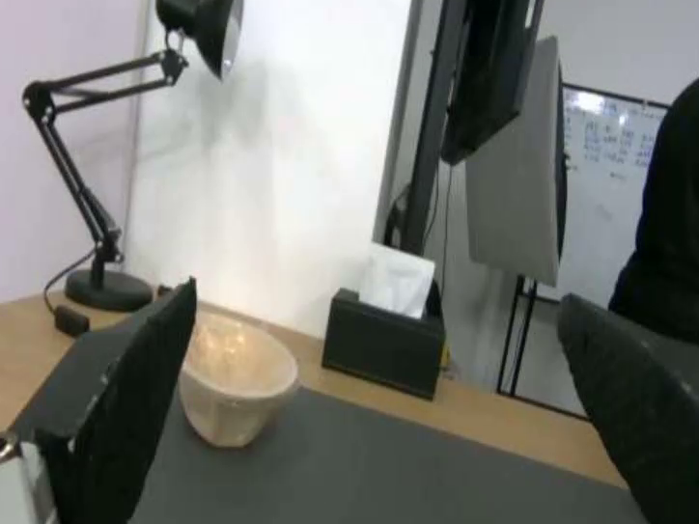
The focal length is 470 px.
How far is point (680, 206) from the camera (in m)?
1.230
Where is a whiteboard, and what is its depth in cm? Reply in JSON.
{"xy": [611, 131], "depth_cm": 247.2}
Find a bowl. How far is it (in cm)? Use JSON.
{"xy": [229, 403], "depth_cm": 44.5}
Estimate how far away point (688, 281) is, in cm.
122.0
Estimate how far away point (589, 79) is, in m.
2.552
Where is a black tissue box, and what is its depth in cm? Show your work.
Position in the image: (379, 345)
Opposite edges: (327, 326), (440, 359)
Span in the image = sqrt((440 - 327)^2 + (359 - 326)^2) = 118 px
Physical span ≈ 19.1 cm
Depth = focal length * physical span / span in the image = 470 * 19.1 / 118 = 76.1 cm
